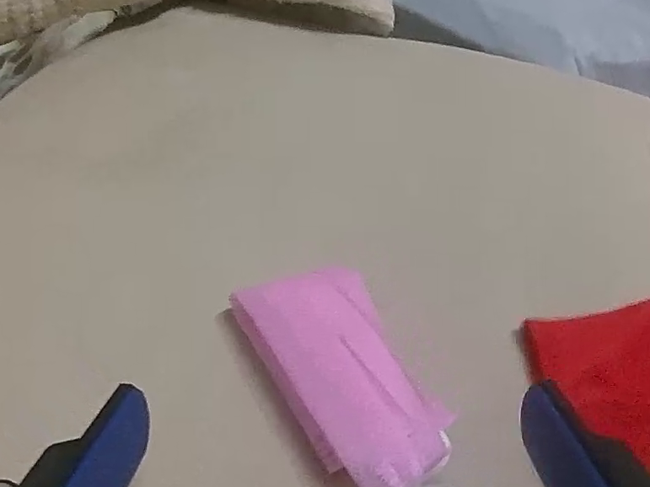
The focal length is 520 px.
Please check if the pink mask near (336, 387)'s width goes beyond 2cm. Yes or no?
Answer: Yes.
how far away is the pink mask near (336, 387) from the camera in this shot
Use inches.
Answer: Roughly 6.0in.
